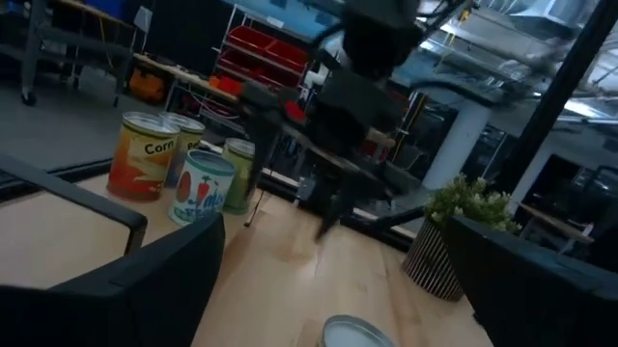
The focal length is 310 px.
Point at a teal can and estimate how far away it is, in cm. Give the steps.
Location: (207, 176)
Edges: (177, 182), (225, 198)
Span in the image = sqrt((225 - 177)**2 + (198 - 182)**2) = 51 px
Actual span ~ 6.0 cm
Distance = focal length * actual span / span in the image = 310 * 6.0 / 51 = 36.5 cm
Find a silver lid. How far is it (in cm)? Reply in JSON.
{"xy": [349, 332], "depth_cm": 25.5}
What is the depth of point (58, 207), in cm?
33.3
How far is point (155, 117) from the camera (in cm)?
42.9
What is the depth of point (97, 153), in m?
2.52
